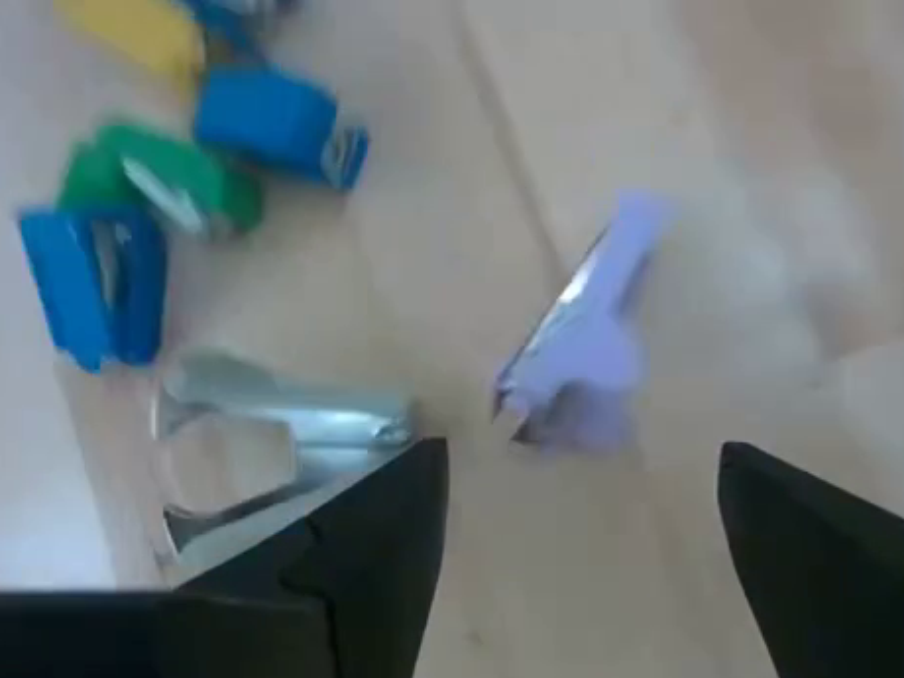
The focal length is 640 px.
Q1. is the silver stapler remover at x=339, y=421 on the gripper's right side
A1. No

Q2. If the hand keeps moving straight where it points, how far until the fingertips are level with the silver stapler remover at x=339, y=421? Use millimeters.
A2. 27 millimeters

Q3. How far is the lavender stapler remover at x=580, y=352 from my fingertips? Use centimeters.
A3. 1.9 centimeters

